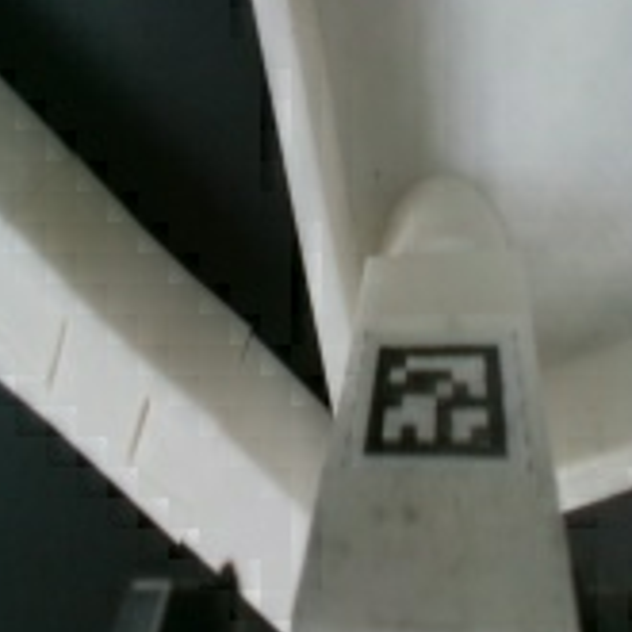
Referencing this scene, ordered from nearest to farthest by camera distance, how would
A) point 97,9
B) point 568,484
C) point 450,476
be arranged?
point 450,476 < point 568,484 < point 97,9

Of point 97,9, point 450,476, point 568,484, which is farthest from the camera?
point 97,9

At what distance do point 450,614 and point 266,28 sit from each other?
0.075m

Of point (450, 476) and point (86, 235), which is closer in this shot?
point (450, 476)

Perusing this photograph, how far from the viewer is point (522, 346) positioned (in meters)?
0.086

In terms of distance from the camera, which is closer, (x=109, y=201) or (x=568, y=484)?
(x=568, y=484)

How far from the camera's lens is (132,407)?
139mm

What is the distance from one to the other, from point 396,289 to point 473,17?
0.053 meters

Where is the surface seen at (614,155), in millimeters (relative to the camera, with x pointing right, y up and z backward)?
(69, 21, -136)

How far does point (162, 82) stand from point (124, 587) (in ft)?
0.295

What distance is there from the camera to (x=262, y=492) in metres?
0.140

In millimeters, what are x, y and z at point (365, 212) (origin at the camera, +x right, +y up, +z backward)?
(12, 14, -148)

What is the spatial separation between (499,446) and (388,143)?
0.074 metres

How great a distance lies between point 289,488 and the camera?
141 millimetres

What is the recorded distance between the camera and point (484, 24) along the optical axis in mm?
134

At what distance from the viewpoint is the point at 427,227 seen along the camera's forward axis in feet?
0.451

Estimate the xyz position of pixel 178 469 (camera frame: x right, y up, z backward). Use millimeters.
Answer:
(-31, -20, -141)

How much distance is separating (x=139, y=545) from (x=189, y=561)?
15 millimetres

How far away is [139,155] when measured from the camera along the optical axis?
0.514 feet

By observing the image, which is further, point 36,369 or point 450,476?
point 36,369

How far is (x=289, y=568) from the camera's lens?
0.142m

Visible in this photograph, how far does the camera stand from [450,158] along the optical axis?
0.142 meters

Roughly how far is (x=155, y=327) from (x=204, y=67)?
37 mm
